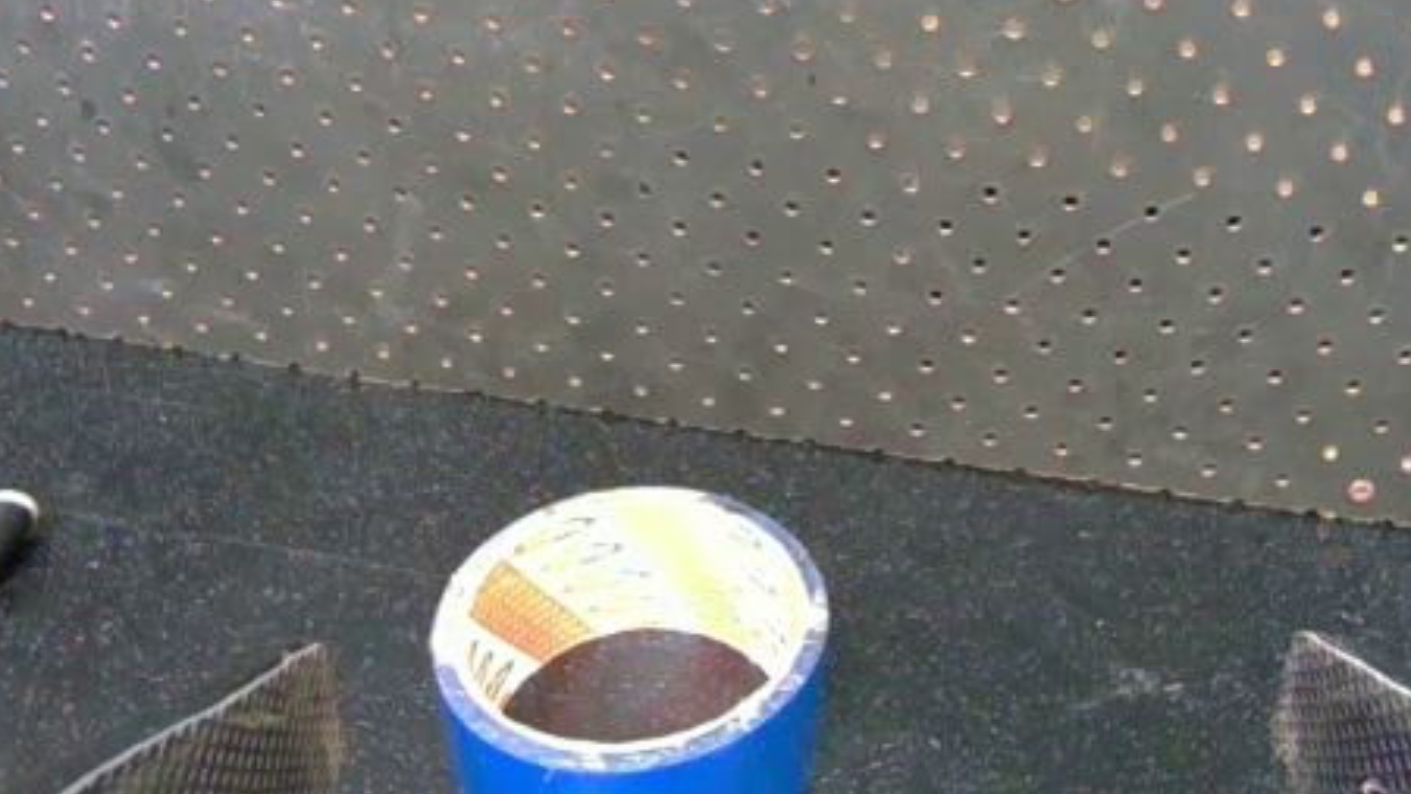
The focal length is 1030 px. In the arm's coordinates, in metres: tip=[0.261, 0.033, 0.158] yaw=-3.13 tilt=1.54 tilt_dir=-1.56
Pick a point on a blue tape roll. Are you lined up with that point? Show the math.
Blue tape roll: at (634, 688)
Spot straight below the gripper: below the image
Error right in the image ≈ -0.040 m
Error up in the image ≈ 0.121 m
Image right, in the arm's axes = (cos(yaw), sin(yaw)) = (cos(-3.13), sin(-3.13)) = (-1.000, -0.012)
Image up, in the arm's axes = (-sin(yaw), cos(yaw)) = (0.012, -1.000)
Move = error right · image right + error up · image up = -0.040 · (-1.000, -0.012) + 0.121 · (0.012, -1.000) = (0.041, -0.121) m
Goal = tip + move = (0.261, 0.033) + (0.041, -0.121) = (0.302, -0.088) m
Distance to move = √(0.041² + (-0.121)²) = 0.128 m
Lined up (within 0.02 m)? 0.128 ≥ 0.02, so no
